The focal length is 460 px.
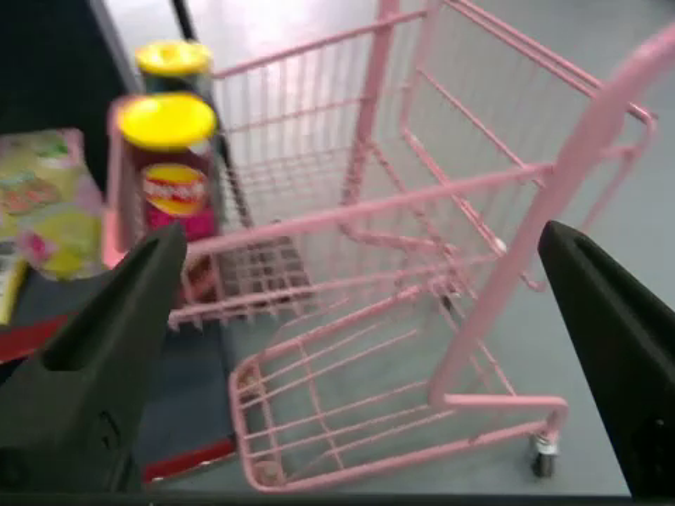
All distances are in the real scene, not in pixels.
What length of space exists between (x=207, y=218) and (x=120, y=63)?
19.35 inches

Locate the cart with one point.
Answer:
(439, 196)

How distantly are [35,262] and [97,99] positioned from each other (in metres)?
0.277

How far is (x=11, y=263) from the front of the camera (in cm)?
66.1

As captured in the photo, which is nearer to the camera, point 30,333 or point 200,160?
point 200,160

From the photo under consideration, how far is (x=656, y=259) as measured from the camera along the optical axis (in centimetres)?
128.6

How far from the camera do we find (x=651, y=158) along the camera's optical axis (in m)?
1.579

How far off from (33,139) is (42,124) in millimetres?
186

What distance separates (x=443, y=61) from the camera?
2.217 m

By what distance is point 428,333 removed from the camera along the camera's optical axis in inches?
42.28

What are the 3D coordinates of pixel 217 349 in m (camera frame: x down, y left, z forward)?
(0.216, 0.267, 1.018)

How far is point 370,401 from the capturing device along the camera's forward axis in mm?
965

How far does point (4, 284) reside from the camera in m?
0.638

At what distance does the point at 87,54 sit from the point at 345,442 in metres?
0.821

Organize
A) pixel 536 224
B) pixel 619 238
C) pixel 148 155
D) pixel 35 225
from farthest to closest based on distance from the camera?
pixel 619 238 > pixel 35 225 > pixel 536 224 > pixel 148 155

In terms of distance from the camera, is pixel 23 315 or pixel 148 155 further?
pixel 23 315

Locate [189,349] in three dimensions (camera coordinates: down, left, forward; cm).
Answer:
(21.7, 33.1, 102.1)

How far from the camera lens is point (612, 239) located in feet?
4.405
